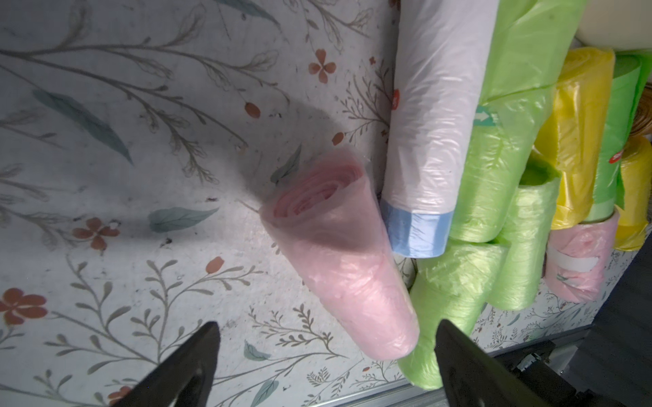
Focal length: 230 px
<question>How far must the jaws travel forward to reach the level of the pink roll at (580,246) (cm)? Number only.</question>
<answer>13</answer>
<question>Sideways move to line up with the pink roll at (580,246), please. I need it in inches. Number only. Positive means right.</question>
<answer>+11</answer>
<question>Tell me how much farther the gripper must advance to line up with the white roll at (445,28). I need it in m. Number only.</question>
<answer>0.06</answer>
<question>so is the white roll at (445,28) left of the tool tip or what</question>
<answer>No.</answer>
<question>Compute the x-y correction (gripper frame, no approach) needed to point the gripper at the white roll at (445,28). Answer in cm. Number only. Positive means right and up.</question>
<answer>+5, +11</answer>
